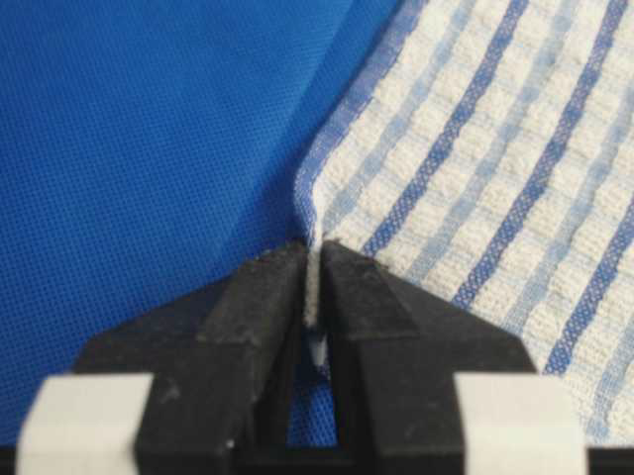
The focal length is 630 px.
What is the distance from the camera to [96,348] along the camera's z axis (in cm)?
8.8

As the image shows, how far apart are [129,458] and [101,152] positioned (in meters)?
0.11

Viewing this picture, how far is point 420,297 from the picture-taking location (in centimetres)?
11.2

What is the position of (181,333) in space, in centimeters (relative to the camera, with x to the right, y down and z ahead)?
(-1.9, 1.5, 9.6)

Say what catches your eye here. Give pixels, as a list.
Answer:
- towel [475, 168]

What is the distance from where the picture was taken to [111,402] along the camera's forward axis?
76 millimetres

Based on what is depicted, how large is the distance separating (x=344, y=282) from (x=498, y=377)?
0.155ft

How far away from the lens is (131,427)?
0.237ft

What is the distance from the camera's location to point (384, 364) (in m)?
0.09

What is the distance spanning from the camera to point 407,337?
0.09m

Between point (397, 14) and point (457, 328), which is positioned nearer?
point (457, 328)

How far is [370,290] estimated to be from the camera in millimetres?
116

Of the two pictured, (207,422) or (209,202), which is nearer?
(207,422)

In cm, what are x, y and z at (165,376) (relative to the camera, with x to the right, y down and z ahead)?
(-1.8, 1.9, 8.3)

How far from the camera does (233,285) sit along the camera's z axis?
119mm

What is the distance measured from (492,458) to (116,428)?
0.04m

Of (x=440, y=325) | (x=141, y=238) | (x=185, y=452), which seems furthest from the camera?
(x=141, y=238)

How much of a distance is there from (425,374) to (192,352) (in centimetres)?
3.3
